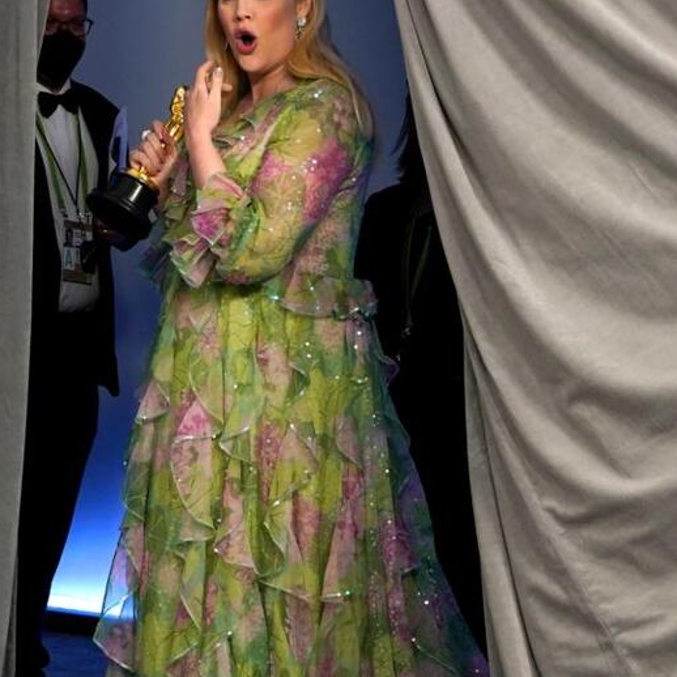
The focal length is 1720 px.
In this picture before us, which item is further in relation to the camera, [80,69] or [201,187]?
[80,69]

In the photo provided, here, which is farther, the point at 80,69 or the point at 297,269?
the point at 80,69

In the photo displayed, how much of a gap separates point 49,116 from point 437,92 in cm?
170

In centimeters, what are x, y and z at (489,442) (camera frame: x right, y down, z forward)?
(23, 16, 259)

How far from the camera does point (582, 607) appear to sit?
2490 mm

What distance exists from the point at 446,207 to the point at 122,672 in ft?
3.33

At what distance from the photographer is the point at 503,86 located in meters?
2.59

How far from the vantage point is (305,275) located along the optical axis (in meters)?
3.03

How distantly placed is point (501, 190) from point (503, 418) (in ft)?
1.12

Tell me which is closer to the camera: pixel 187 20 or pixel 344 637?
pixel 344 637

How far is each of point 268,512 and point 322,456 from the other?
0.47ft

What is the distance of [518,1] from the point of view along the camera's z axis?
2576 mm

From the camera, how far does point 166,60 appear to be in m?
5.09

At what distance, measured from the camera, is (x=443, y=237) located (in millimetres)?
2638

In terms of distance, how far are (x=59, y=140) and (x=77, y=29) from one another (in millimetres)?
275

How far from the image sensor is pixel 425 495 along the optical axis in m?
3.33

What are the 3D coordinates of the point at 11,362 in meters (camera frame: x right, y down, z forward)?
(-0.56, 0.04, 2.94)

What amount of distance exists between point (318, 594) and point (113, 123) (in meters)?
1.76

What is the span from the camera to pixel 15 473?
9.65 feet

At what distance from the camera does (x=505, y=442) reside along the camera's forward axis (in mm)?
2552

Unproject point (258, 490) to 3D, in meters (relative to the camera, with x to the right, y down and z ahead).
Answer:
(-0.14, 0.26, 2.95)
